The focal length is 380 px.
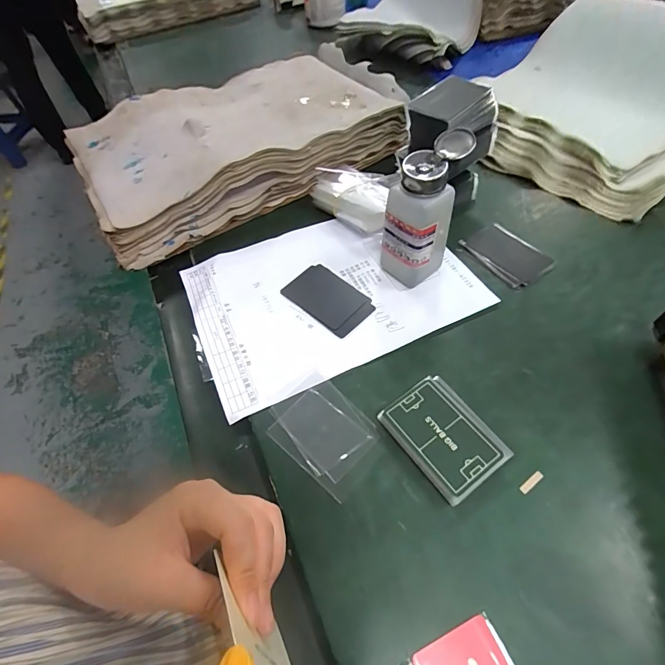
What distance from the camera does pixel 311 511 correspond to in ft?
0.954

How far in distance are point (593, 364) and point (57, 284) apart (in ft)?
6.264

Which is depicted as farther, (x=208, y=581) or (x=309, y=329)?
(x=309, y=329)

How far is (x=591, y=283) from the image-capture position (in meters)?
0.402

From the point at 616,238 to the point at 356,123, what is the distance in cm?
34.6

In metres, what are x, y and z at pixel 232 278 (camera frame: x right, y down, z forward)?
(-0.115, -0.062, 0.435)

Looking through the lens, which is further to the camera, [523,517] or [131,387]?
[131,387]

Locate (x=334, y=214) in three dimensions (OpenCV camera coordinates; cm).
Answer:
(0.2, -15.2, 48.5)

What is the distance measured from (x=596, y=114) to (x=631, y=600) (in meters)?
0.660

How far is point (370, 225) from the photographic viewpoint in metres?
0.459

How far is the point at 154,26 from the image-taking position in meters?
1.005

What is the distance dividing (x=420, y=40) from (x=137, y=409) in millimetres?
1228

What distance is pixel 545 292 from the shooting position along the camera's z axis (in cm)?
39.9

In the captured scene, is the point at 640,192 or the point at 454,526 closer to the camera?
the point at 454,526

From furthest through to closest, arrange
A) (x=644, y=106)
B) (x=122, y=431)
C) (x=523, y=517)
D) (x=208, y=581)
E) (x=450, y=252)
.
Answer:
(x=122, y=431) → (x=644, y=106) → (x=450, y=252) → (x=523, y=517) → (x=208, y=581)

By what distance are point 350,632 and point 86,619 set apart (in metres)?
0.166

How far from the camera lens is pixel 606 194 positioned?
47.3cm

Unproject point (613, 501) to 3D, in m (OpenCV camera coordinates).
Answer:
(0.212, 0.127, 0.285)

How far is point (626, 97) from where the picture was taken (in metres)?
0.581

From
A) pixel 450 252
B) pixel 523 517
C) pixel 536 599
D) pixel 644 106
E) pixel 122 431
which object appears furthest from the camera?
pixel 122 431

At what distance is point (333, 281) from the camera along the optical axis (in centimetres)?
42.8

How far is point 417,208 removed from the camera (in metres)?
0.346

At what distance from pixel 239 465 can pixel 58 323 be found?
1497mm
